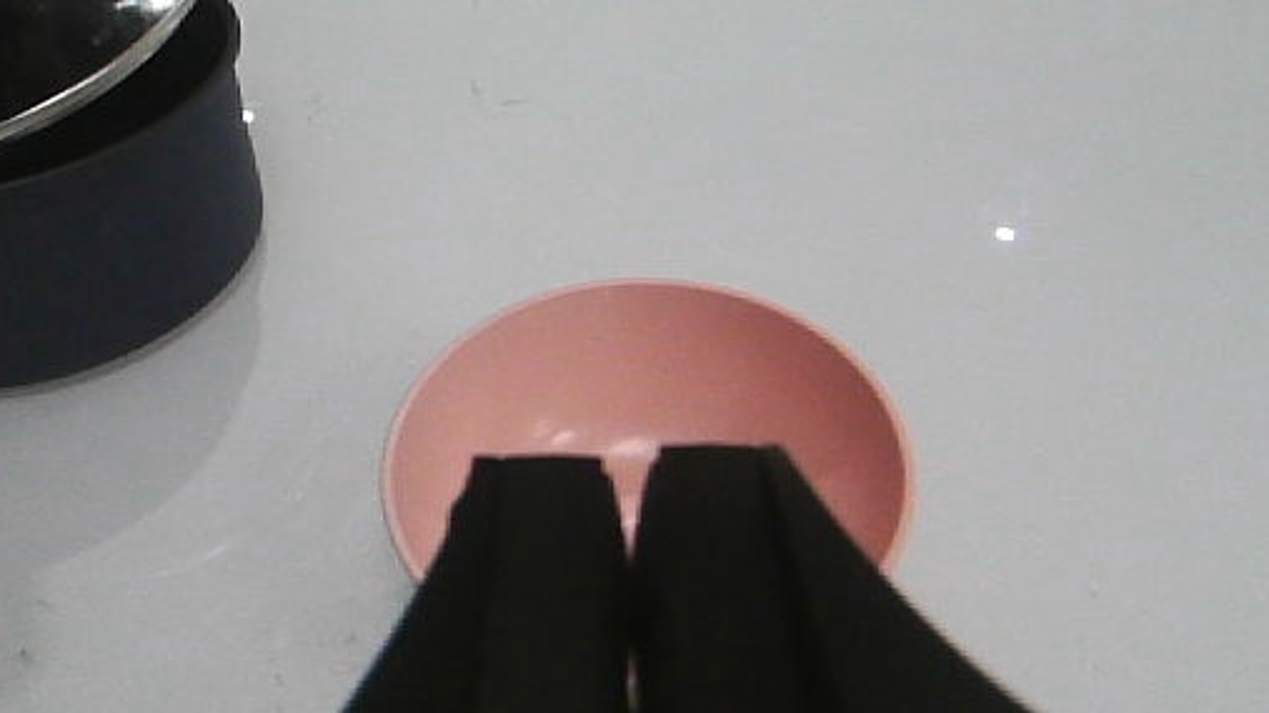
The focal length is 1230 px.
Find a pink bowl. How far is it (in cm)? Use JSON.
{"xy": [611, 371], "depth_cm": 37.4}
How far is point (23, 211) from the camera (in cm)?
37.0
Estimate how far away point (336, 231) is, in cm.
48.4
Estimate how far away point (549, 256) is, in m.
0.471
